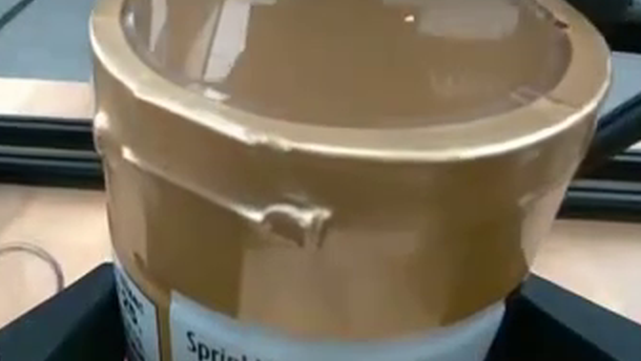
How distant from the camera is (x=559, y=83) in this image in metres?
0.070

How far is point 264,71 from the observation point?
0.095 metres

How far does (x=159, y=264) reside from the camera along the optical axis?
69 mm

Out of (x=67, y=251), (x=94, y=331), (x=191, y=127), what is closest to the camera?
(x=191, y=127)

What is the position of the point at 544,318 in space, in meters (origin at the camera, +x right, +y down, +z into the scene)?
(0.029, 0.018, 0.086)

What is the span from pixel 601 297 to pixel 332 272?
0.386 m

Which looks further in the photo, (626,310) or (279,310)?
(626,310)

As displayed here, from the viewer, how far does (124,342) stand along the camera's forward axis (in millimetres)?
91

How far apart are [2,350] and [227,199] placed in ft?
0.112

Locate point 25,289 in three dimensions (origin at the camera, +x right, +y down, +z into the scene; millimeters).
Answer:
(-181, 67, 359)

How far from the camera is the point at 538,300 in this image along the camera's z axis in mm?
90

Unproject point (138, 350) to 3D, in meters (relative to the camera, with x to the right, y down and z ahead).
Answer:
(-0.025, 0.023, 0.082)

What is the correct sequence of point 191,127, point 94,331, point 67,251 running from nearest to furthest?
1. point 191,127
2. point 94,331
3. point 67,251

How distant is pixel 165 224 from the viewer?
0.065m

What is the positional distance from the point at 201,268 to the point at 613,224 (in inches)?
18.00

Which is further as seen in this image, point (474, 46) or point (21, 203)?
point (21, 203)

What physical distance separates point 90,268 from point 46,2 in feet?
10.171

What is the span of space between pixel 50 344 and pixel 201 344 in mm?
18

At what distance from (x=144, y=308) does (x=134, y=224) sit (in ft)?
0.043

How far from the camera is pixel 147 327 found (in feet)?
0.252

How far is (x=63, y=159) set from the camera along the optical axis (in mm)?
452

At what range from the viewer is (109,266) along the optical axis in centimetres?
10.0

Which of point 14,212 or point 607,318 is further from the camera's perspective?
point 14,212
